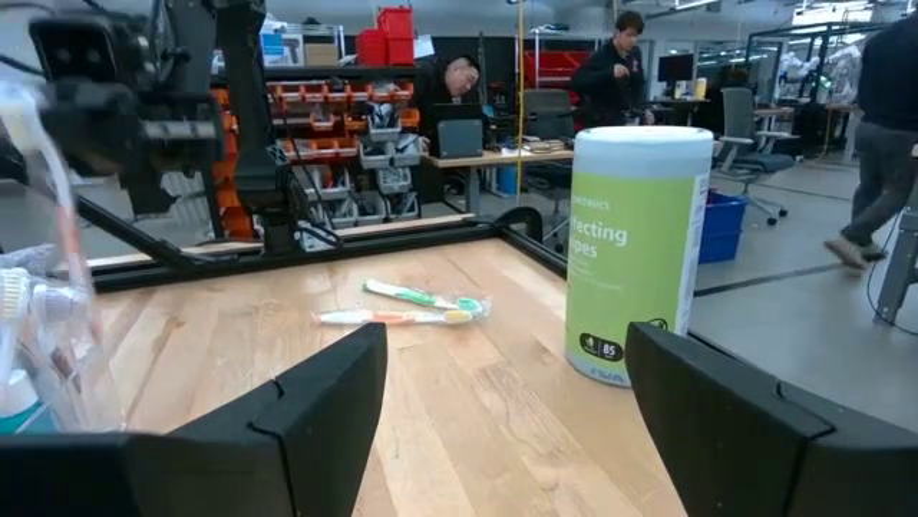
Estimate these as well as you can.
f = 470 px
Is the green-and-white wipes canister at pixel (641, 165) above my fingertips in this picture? Yes.
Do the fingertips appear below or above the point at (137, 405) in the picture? The fingertips appear above the point at (137, 405) in the picture.
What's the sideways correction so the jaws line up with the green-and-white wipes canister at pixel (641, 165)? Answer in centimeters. Maybe 12.2 cm right.
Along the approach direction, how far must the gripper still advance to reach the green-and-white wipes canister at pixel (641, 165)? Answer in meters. 0.244 m in the pointing direction.
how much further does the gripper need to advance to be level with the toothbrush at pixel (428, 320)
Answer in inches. Something like 15.2 in.
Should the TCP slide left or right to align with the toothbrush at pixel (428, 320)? Left for the toothbrush at pixel (428, 320).
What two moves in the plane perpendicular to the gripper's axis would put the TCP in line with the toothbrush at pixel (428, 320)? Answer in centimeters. You'd move 4.7 cm left and 19.8 cm down.
